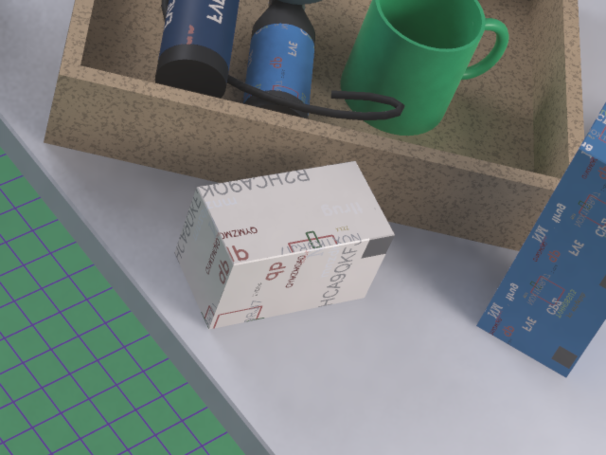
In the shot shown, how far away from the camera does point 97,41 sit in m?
1.403

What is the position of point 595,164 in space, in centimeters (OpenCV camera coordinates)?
(19.2, -4.1, 117.7)

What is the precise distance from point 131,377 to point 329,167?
2.518 ft

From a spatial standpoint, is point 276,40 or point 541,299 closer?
point 541,299

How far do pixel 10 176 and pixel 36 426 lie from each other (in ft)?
1.133

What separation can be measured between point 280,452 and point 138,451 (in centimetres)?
74.3

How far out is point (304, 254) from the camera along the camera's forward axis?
1230 millimetres

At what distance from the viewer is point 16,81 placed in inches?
53.51

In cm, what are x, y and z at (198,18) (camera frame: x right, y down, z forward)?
(-7.7, -15.4, 132.0)

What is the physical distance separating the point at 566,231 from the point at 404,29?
29.8cm

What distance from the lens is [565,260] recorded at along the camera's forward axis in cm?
124.3

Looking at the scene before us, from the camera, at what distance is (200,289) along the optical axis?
1263mm

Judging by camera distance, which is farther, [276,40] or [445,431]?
[276,40]

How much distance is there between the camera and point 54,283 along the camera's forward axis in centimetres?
204.2

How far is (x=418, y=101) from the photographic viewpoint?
1.397 m

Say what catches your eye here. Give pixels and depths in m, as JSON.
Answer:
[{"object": "mug", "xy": [417, 63], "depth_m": 1.364}]

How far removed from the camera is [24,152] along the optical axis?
1.325m

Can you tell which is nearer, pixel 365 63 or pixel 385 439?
pixel 385 439
